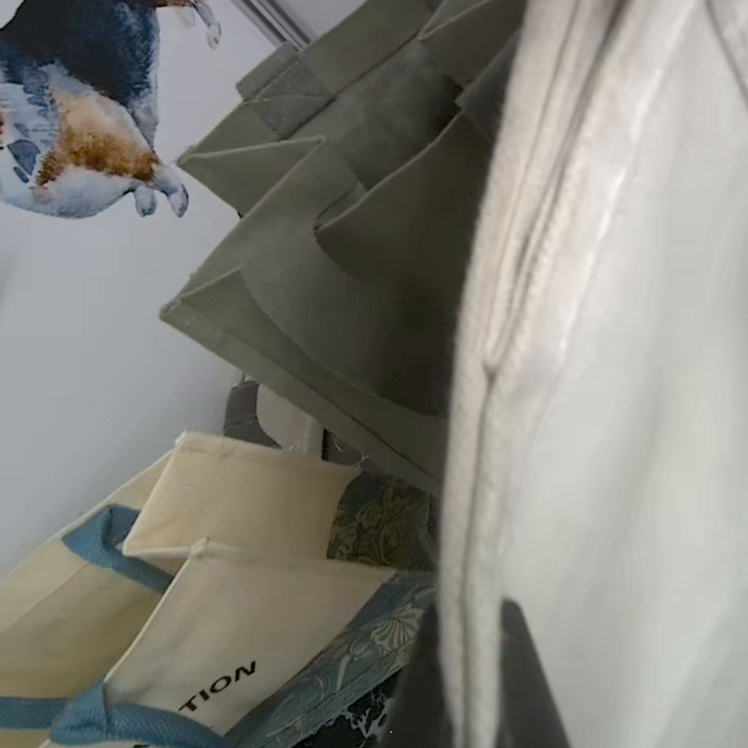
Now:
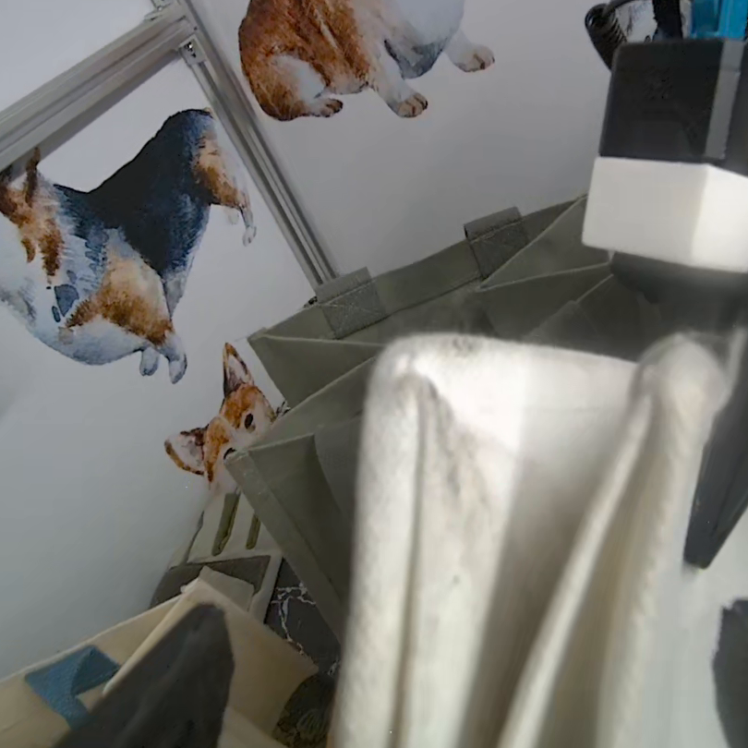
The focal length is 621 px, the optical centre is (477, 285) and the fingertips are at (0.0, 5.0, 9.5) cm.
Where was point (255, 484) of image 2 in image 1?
[205, 330]
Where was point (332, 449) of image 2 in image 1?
[267, 279]
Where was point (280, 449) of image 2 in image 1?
[215, 289]
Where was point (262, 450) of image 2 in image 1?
[196, 294]
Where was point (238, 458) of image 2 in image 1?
[172, 308]
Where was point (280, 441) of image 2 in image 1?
[213, 280]
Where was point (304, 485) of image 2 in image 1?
[259, 321]
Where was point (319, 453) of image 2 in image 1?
[252, 289]
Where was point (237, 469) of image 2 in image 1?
[177, 319]
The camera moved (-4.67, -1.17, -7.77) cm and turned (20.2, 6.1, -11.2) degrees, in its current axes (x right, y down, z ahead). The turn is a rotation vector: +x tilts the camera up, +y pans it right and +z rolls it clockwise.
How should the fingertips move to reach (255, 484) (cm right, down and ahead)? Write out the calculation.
Same point in image 1: (205, 330)
Lens distortion: small
With the camera's turn undone = (205, 330) rotated by (-20.2, -6.1, 11.2) degrees = (68, 503)
Parallax in x = 68 − 255 = -187 px
Pixels from centre = 68 − 477 = -409 px
Depth = (focal length × move right − pixels from centre × move ahead) / parallax = (621 × (-4.67) − (-409) × (-7.77)) / (-187) = (-2900.07 − 3177.93) / (-187) = -6078 / (-187) = 32.5 cm
Right of the camera ≈ -11.6 cm
Down from the camera ≈ 9.8 cm
From the fingertips = (right, down, depth) − fingertips = (-11.6, 9.8, 32.5) − (0.0, 5.0, 9.5) = (-11.6, 4.8, 23.0) cm
Between the fingers? no
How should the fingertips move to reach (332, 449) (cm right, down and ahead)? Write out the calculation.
Same point in image 1: (267, 279)
Lens distortion: small
With the camera's turn undone = (267, 279) rotated by (-20.2, -6.1, 11.2) degrees = (160, 457)
Parallax in x = 160 − 332 = -172 px
Pixels from centre = 160 − 477 = -317 px
Depth = (focal length × move right − pixels from centre × move ahead) / parallax = (621 × (-4.67) − (-317) × (-7.77)) / (-172) = (-2900.07 − 2463.09) / (-172) = -5363.16 / (-172) = 31.2 cm
Right of the camera ≈ -7.3 cm
Down from the camera ≈ 7.7 cm
From the fingertips = (right, down, depth) − fingertips = (-7.3, 7.7, 31.2) − (0.0, 5.0, 9.5) = (-7.3, 2.7, 21.7) cm
Between the fingers? no
